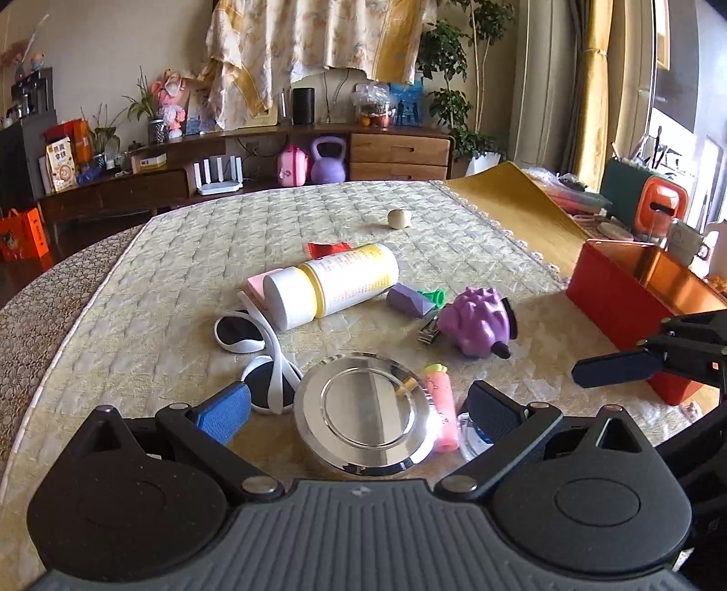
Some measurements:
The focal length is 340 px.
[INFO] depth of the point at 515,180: 0.60 m
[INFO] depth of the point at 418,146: 1.56 m
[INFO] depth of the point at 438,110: 1.65 m
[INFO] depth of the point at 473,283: 0.33 m
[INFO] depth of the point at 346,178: 1.65 m
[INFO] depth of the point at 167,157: 1.52 m
